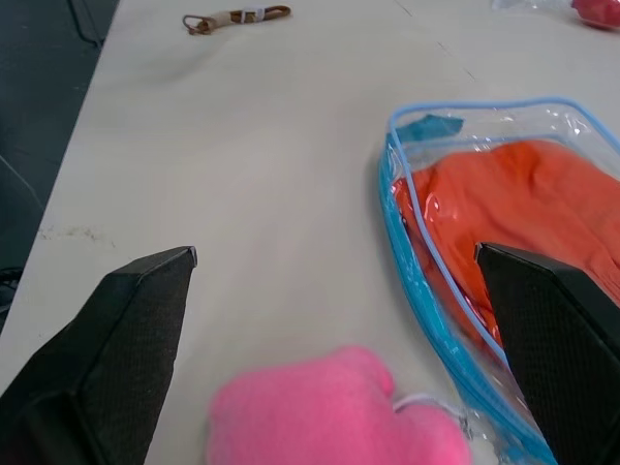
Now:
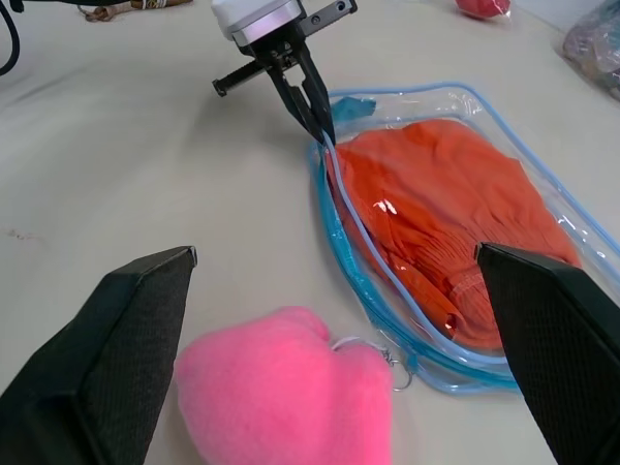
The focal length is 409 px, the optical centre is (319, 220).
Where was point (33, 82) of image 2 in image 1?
[132, 90]
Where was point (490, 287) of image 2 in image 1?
on the gripper
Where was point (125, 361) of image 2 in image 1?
on the gripper
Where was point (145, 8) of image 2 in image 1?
[243, 22]
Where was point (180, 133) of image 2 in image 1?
[258, 144]
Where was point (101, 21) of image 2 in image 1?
[202, 34]
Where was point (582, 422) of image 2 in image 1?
on the gripper
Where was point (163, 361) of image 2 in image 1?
on the gripper
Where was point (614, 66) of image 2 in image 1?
out of view
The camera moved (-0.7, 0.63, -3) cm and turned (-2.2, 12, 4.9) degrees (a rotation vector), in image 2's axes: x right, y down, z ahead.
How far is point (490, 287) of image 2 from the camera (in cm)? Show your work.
In image 1: it moves with the camera, so can't triangulate
Depth ≈ 9.6 cm
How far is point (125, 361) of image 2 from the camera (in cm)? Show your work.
In image 1: it moves with the camera, so can't triangulate
Depth ≈ 6.5 cm
